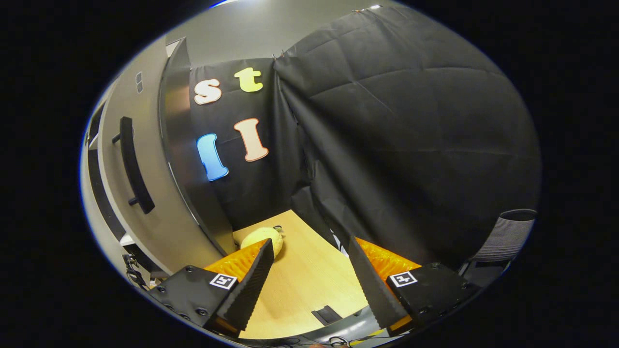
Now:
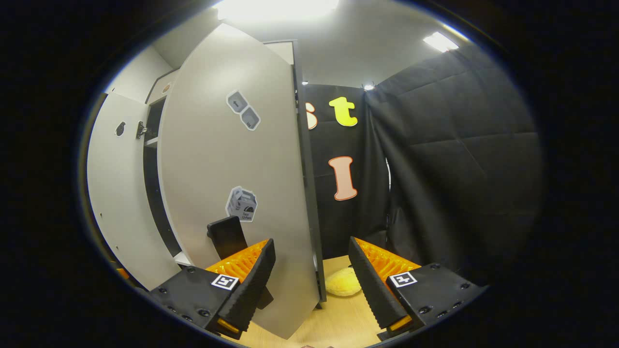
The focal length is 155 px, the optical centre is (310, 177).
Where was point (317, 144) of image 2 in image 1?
[222, 113]
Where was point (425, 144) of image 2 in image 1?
[325, 92]
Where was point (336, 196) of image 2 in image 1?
[247, 157]
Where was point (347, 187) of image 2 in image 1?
[257, 147]
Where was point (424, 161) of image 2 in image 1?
[326, 108]
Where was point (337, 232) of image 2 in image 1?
[258, 195]
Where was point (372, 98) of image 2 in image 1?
[279, 63]
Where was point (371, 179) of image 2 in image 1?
[282, 136]
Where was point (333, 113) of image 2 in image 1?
[238, 83]
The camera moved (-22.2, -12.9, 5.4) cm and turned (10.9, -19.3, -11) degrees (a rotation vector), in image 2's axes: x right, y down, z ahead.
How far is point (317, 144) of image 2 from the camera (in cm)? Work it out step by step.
Match in image 1: (222, 113)
Lens distortion: too large to triangulate
Depth ≈ 95.1 cm
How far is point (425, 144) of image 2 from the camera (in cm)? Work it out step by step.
Match in image 1: (325, 92)
Lens distortion: too large to triangulate
Depth ≈ 64.9 cm
